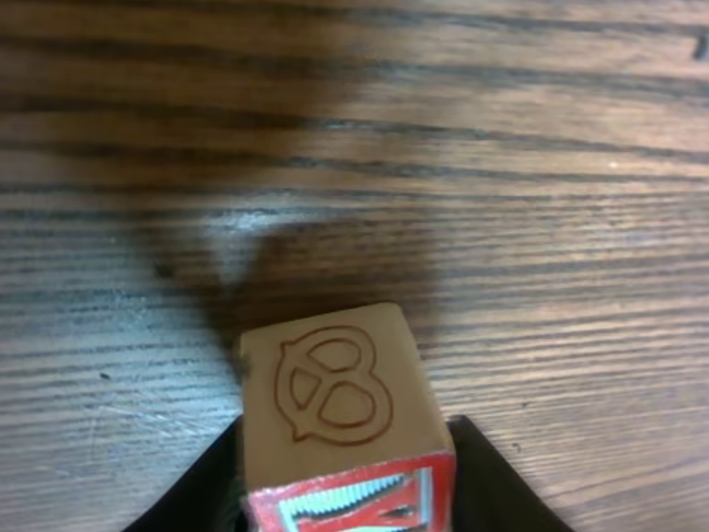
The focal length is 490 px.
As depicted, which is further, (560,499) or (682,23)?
(560,499)

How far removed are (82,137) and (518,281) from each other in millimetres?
78

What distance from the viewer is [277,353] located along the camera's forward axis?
0.279 feet

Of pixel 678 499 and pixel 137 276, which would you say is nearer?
pixel 137 276

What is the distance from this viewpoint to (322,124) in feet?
0.224

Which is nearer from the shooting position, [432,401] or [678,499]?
[432,401]

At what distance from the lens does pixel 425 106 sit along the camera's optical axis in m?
0.070

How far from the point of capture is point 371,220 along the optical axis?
3.14 inches

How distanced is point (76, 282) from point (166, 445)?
0.153ft

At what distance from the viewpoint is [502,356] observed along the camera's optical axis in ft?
0.359

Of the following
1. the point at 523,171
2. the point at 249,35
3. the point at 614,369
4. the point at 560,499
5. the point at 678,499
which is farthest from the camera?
the point at 678,499

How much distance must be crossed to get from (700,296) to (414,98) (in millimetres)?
88

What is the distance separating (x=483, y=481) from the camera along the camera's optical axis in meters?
0.068

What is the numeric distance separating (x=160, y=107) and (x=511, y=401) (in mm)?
103

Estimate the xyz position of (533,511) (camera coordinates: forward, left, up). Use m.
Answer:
(0.060, -0.022, -0.030)

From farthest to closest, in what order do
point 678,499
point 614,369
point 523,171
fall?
point 678,499
point 614,369
point 523,171

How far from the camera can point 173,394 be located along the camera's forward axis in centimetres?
9.6

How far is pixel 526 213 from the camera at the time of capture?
8.6 centimetres

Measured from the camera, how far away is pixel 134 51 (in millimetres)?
58

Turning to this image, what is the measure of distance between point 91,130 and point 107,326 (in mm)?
35

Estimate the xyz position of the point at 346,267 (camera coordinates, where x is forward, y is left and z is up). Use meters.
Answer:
(0.085, 0.001, 0.000)

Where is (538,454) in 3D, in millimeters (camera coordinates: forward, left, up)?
(143, -54, -55)

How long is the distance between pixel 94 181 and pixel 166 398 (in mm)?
48
